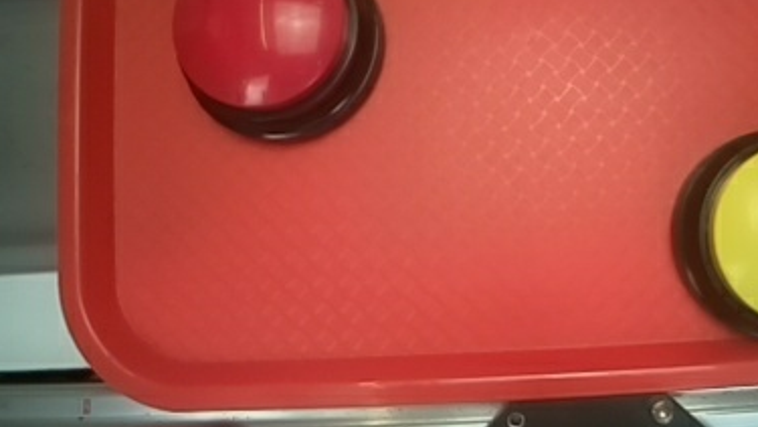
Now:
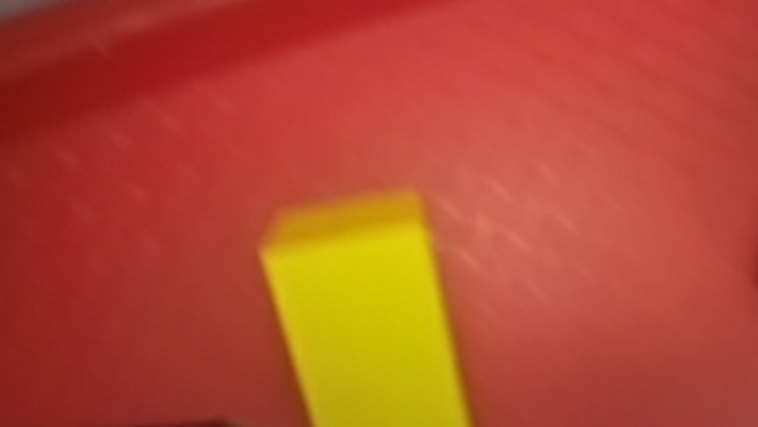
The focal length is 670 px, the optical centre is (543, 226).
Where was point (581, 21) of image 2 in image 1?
out of view
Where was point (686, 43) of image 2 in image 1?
out of view
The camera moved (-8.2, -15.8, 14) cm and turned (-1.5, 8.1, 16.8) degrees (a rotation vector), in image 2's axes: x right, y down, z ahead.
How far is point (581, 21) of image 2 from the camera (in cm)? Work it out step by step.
Match in image 1: out of view, so can't triangulate
Depth ≈ 15.6 cm
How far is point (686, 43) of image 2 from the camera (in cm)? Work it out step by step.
Match in image 1: out of view, so can't triangulate
Depth ≈ 15.9 cm
